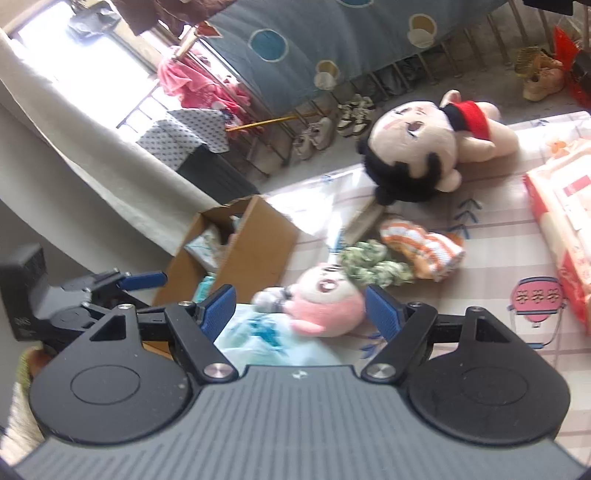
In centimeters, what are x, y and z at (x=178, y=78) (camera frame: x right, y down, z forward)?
(-86.3, -104.9, 163.7)

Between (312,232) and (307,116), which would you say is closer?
(312,232)

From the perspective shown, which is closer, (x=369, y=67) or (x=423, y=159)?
(x=423, y=159)

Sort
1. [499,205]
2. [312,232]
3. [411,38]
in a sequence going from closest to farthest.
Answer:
[499,205]
[312,232]
[411,38]

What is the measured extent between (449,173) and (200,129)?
1349mm

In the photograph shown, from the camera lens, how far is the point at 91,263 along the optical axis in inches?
33.93

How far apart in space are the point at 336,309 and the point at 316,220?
257 millimetres

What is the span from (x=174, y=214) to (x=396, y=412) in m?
1.148

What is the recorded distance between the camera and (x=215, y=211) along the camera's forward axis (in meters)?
0.674

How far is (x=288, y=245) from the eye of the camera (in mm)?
546

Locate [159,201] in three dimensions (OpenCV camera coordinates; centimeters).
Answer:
(-57.2, -9.7, 102.2)

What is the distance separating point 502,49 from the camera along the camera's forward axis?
0.833m

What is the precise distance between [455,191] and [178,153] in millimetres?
1221

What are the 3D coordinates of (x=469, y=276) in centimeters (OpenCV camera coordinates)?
(20.0, 6.0, 27.9)

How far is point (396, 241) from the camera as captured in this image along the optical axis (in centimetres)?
32.6

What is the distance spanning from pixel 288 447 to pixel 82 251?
3.838 feet

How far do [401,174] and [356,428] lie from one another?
30.9 centimetres

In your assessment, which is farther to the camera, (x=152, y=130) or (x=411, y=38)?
(x=152, y=130)

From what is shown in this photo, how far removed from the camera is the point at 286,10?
3.451ft

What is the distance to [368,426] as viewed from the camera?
1.58 inches

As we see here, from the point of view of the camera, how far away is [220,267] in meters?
0.451

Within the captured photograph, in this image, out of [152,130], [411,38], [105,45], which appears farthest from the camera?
[105,45]

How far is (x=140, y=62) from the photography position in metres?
1.772
